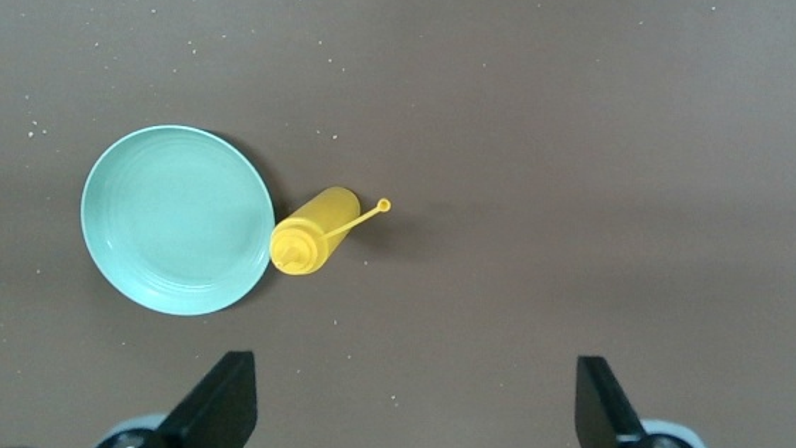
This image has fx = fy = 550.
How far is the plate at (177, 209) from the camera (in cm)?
56.1
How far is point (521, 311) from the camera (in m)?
0.586
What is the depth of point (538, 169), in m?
0.563
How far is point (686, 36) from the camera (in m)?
0.541
